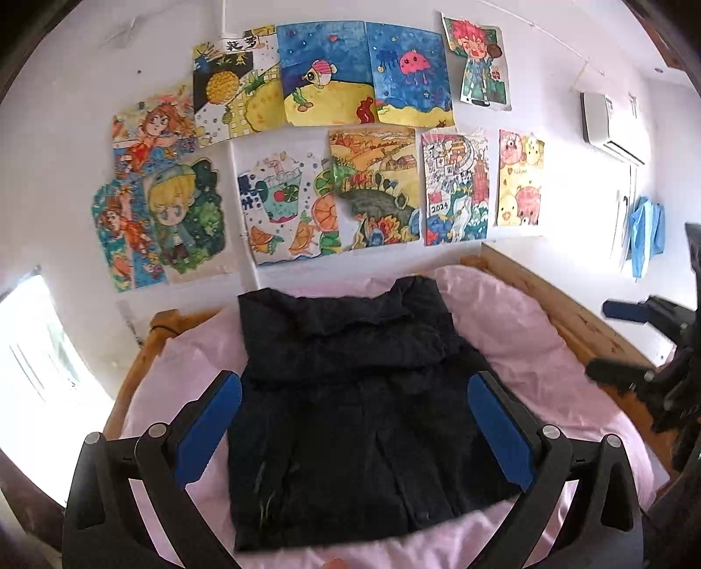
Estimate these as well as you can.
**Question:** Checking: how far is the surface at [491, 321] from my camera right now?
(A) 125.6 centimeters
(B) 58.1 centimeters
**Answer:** (B) 58.1 centimeters

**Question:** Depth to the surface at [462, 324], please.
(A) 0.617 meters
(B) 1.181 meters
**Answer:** (A) 0.617 meters

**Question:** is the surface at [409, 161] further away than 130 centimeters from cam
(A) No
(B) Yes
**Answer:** (A) No

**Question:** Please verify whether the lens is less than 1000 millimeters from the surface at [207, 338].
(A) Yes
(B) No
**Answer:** (A) Yes

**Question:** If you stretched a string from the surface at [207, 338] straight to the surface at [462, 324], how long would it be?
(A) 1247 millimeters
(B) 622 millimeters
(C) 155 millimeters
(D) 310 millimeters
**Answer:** (B) 622 millimeters

